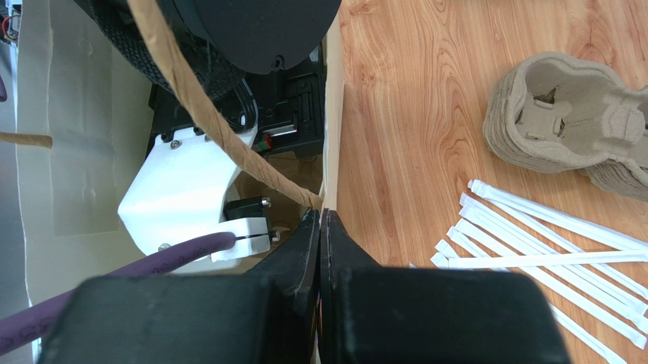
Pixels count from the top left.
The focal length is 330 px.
Query: Does the surface at (400, 163) appear closer to the camera than the surface at (152, 228) in this picture?
Options: Yes | No
Result: No
Query: Is the surface at (224, 188) nearer to the camera than the surface at (456, 199), or the other way round?
Options: the surface at (456, 199) | the surface at (224, 188)
Result: the surface at (224, 188)
Query: Depth to the surface at (352, 55), please.
Options: 0.242 m | 0.406 m
Result: 0.406 m
